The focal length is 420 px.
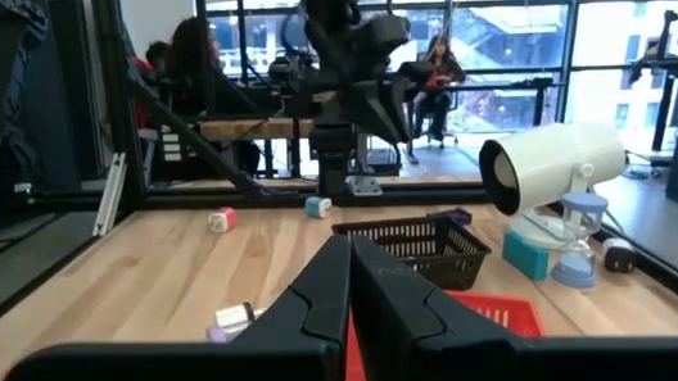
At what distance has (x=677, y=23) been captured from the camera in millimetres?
3264

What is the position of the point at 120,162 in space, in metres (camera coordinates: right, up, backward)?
(-0.379, 0.049, -0.701)

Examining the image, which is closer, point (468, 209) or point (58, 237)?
point (58, 237)

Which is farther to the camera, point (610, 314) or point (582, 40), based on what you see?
point (582, 40)

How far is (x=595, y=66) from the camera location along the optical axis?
154.31 inches

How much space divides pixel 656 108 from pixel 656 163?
496 millimetres

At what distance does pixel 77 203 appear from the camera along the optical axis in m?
0.751

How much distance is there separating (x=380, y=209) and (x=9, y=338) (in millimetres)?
531

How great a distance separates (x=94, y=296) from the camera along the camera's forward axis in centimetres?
46.4

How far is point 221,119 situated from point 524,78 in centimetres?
328.4

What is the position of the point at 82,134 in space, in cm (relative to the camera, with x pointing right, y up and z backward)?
(-214.7, 47.3, -336.9)

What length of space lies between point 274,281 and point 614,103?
4.435 meters

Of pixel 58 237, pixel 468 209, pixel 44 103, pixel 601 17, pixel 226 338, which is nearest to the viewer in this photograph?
pixel 226 338

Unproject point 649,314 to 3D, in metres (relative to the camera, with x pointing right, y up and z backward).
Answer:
(0.308, -0.124, -0.431)

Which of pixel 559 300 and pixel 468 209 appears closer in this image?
pixel 559 300

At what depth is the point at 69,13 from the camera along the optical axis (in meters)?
3.164

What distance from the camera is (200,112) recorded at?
180.3 centimetres

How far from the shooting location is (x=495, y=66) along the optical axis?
4.006 metres

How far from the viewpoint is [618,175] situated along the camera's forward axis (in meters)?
0.559

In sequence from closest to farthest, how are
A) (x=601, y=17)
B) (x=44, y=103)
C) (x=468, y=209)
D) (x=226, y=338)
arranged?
(x=226, y=338)
(x=468, y=209)
(x=44, y=103)
(x=601, y=17)

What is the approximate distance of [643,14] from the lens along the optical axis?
378.2cm

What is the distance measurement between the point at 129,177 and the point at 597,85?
14.260 ft

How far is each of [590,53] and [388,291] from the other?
4.626 meters
